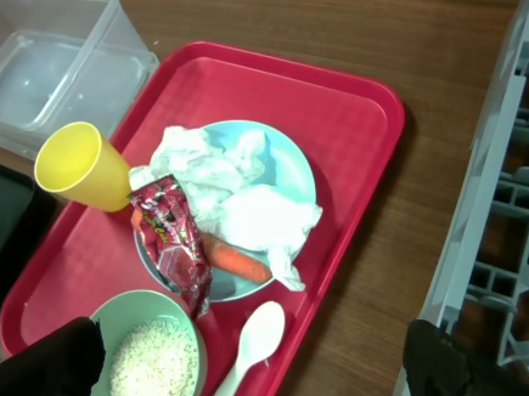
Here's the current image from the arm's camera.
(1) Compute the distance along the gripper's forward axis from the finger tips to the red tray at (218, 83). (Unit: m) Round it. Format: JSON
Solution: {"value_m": 0.41}
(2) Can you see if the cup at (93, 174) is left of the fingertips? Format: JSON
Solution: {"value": true}
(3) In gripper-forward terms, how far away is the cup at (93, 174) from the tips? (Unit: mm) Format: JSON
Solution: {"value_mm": 268}
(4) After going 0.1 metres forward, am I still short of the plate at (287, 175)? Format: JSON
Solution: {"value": true}
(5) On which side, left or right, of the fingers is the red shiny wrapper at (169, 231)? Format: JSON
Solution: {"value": "left"}
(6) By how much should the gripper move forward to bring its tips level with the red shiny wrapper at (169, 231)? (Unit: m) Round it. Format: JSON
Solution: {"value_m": 0.24}
